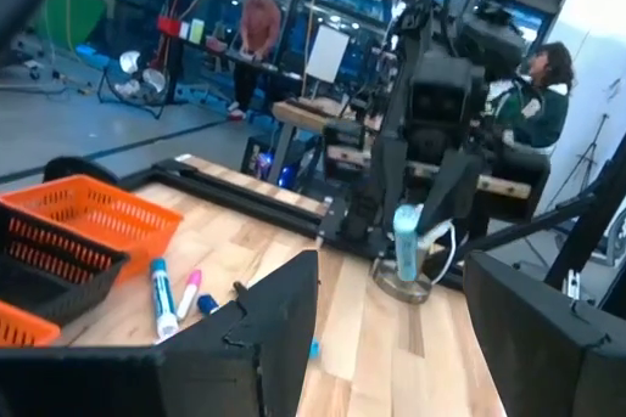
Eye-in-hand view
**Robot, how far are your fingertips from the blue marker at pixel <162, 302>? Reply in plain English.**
From the fingertips, the distance to the blue marker at pixel <162, 302> comes to 37.0 cm.

